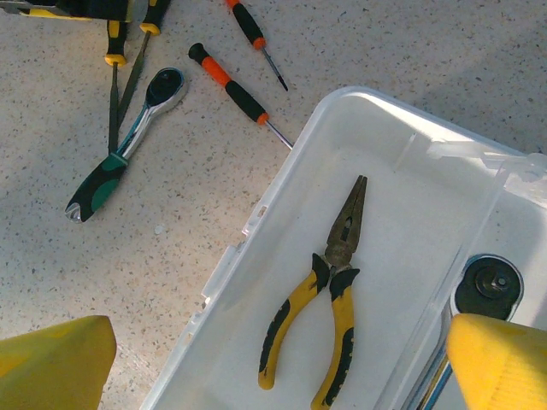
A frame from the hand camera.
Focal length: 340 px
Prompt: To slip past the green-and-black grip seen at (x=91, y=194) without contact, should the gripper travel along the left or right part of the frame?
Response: right

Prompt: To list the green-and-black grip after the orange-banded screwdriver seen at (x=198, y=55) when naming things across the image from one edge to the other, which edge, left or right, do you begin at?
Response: right

